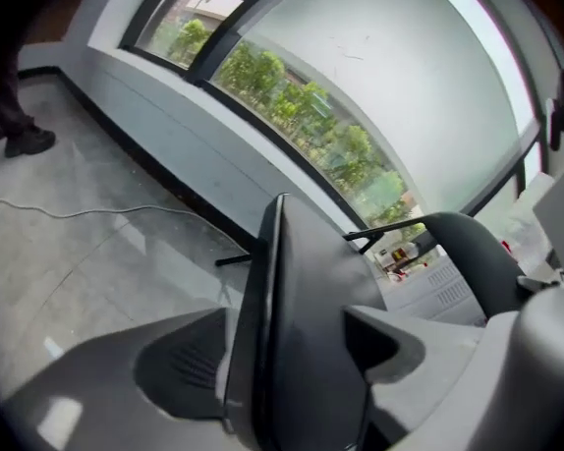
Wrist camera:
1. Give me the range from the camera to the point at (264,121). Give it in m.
0.628 m.
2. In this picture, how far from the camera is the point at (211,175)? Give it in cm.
50.2 cm.
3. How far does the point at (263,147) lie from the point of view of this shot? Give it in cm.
51.3 cm.
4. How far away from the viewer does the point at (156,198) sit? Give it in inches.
20.3 in.
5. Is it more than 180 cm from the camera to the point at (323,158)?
No.
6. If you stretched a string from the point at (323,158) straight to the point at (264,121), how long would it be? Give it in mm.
367 mm.
